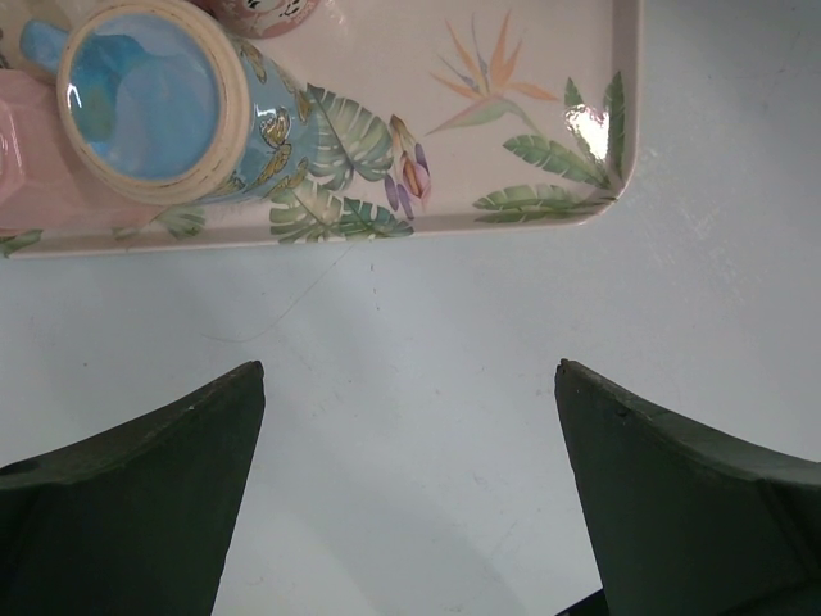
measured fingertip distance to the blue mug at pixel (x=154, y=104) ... 0.155 m
